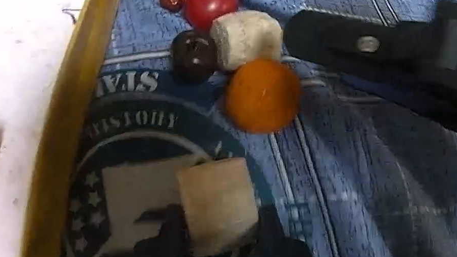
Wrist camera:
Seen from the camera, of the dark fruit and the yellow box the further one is the dark fruit.
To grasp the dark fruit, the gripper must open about 22 mm.
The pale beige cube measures 26 mm across.
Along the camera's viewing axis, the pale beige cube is 106 mm out.
